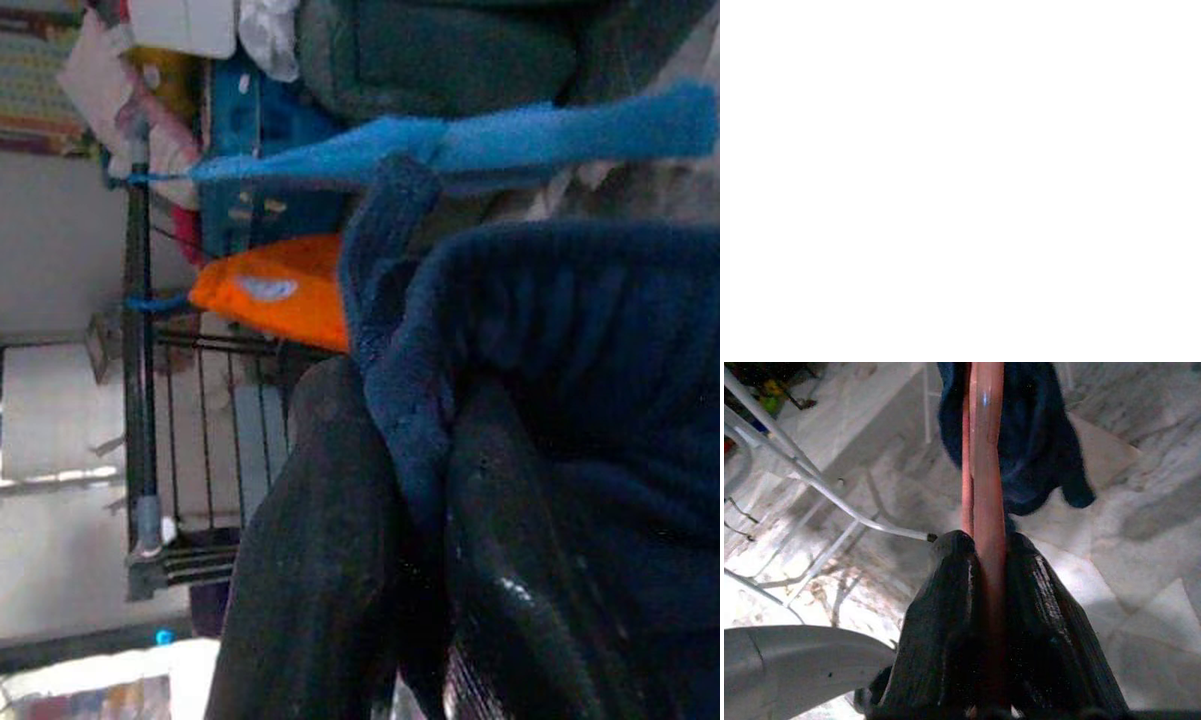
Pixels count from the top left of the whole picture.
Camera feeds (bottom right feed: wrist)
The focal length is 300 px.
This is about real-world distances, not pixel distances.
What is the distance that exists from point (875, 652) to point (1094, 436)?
2.983ft

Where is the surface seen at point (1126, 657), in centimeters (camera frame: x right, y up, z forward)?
(35.9, -26.5, 65.6)

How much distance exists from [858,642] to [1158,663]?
61.4 cm

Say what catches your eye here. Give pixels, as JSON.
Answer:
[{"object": "pink hanger", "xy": [987, 460]}]

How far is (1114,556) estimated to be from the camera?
2.510 feet

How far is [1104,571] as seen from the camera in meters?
0.755

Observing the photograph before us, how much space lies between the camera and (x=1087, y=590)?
74.7cm

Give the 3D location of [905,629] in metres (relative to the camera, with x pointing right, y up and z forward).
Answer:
(-0.012, -0.019, 0.061)

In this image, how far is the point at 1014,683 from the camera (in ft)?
0.211

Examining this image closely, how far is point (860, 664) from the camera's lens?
38.2 centimetres

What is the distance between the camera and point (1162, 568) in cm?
71.4

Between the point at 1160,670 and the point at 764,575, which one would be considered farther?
the point at 764,575

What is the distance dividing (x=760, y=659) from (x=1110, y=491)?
0.871 metres

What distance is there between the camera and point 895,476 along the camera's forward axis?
46.53 inches

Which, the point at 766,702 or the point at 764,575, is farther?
the point at 764,575

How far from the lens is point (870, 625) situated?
0.898m

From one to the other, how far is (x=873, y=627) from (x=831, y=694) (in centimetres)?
56.0

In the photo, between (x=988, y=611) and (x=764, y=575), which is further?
(x=764, y=575)
